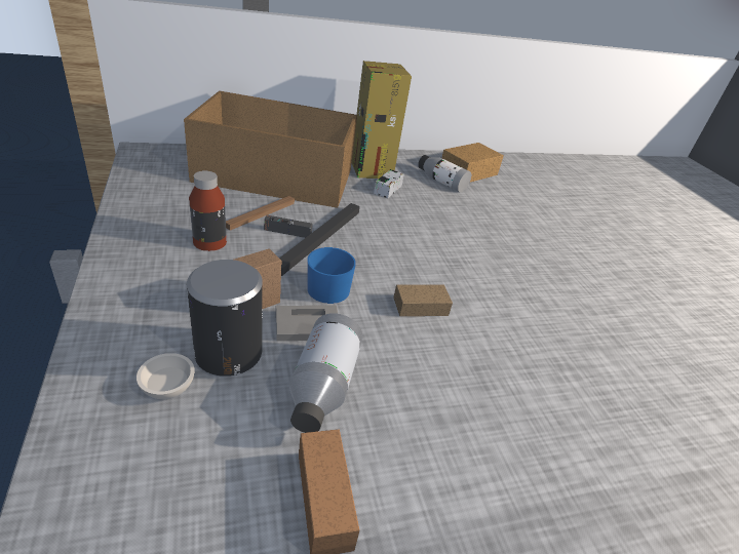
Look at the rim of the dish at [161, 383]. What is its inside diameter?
1.9 inches
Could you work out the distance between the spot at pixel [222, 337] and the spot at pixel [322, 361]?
4.1 inches
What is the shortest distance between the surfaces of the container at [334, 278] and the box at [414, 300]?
2.4 inches
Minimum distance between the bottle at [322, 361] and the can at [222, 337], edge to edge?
1.9 inches
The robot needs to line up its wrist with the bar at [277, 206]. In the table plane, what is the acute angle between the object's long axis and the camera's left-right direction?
51°
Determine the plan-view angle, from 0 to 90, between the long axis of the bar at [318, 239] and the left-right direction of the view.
62°
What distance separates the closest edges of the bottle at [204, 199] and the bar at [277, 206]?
0.7 inches
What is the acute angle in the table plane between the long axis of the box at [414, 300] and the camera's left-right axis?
10°
